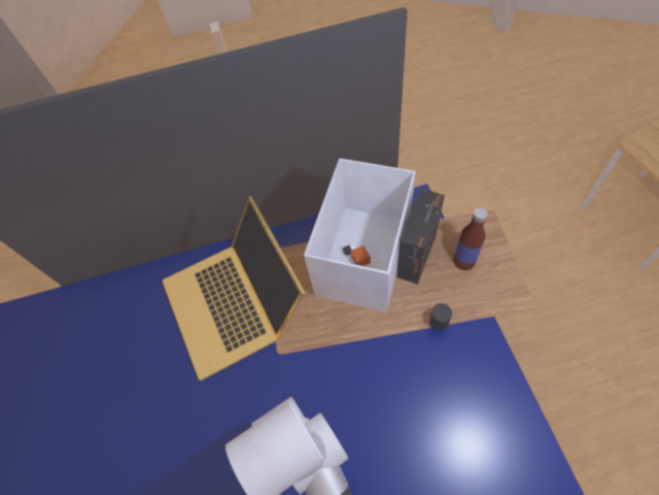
Operator: what's the real distance the cube near <360, 256> to the box near <419, 235>
Robot: 21.1 centimeters
Operator: Is it the case that the spot at <590, 187> is closer to the camera than the cylinder near <440, 317>? Answer yes or no.
Robot: no
Operator: Guess how far the bottle near <471, 241> is from the lens.
Robot: 113.2 centimeters
Operator: What distance is the spot at <208, 279> from the camera at?
Robot: 129.4 centimeters
Operator: Please tell me the depth of the cube near <360, 256> as seen from the camera.
Robot: 125.5 centimeters
Operator: Tell me if the spot at <43, 91> is beyond 500 centimeters from the camera. Answer yes or no.
Robot: no
